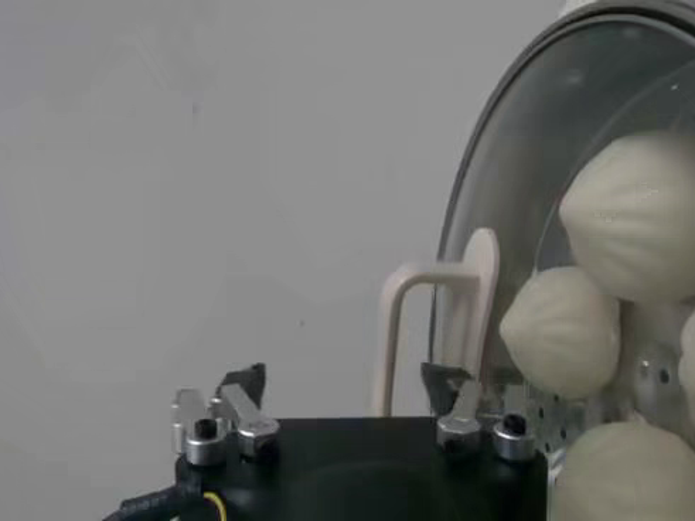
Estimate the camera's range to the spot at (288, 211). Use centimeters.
About 51.2 centimetres

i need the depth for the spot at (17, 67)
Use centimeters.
About 48.6 centimetres

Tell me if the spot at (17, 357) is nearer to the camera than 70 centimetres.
Yes

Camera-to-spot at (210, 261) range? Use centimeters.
About 50.9 centimetres

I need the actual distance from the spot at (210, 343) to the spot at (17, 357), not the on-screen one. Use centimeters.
About 22.1 centimetres

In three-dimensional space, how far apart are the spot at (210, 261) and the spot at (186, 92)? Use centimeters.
About 18.5 centimetres

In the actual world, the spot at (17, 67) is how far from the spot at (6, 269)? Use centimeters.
About 22.3 centimetres

